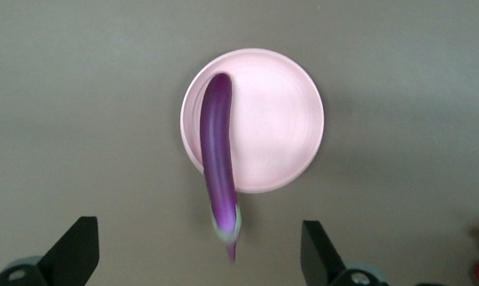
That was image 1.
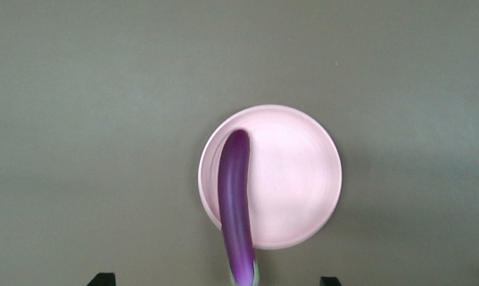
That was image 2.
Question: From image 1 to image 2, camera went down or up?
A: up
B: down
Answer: A

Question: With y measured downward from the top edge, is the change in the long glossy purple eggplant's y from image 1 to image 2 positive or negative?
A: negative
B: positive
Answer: B

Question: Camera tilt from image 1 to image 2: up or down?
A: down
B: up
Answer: B

